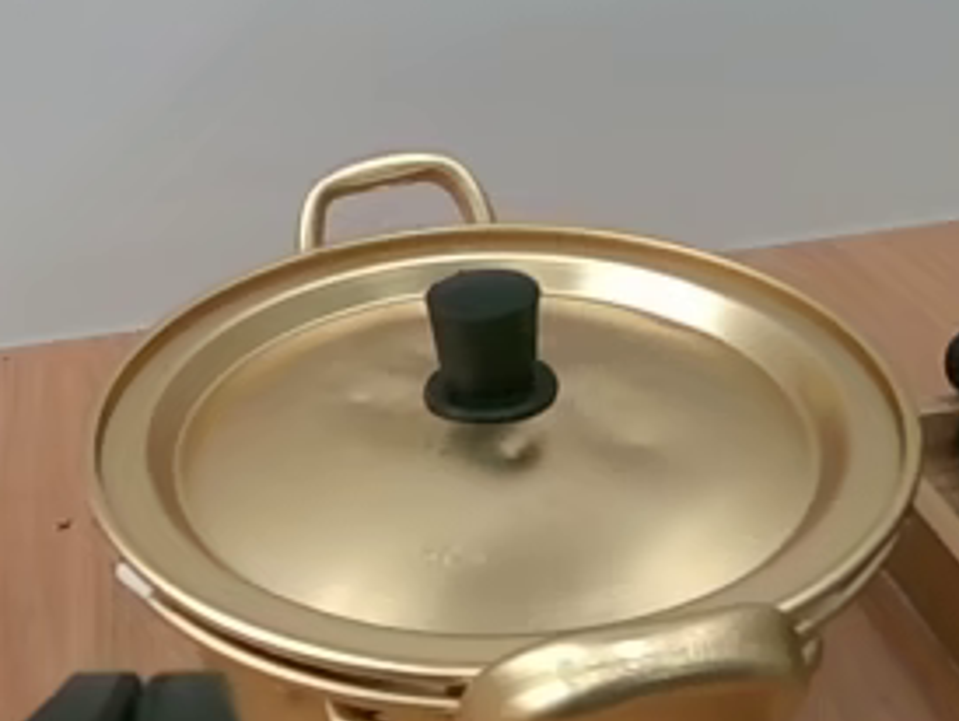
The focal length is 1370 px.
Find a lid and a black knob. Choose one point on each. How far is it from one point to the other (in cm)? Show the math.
Lid: at (421, 453), depth ≈ 27.4 cm
Black knob: at (491, 379), depth ≈ 27.9 cm
Offset across the image ≈ 2.1 cm
Depth offset = 27.9 − 27.4 = 0.5 cm
Distance = √(offset across the image² + depth offset²) = √(2.1² + 0.5²) = 2.2 cm
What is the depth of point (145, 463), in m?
0.286
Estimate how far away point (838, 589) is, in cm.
23.3
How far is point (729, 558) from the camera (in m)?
0.245
